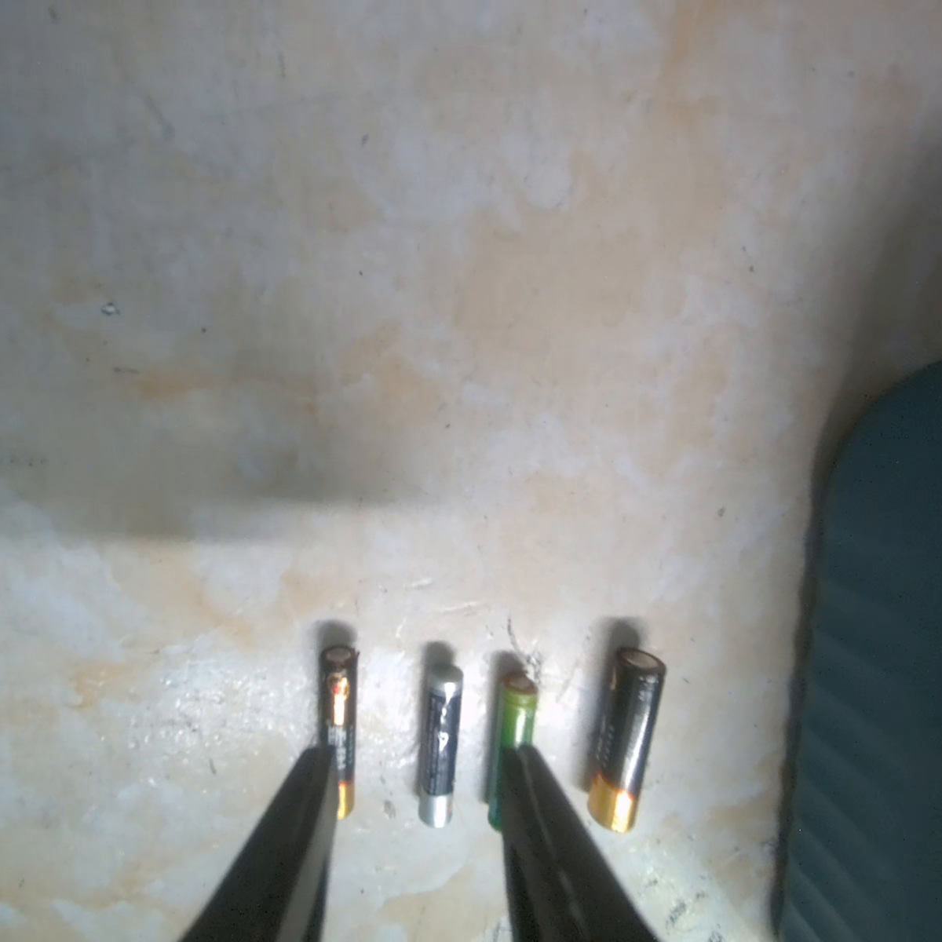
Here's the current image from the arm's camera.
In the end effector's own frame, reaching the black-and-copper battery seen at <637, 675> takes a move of 2.3 inches right, 1.0 inches down and 1.8 inches forward.
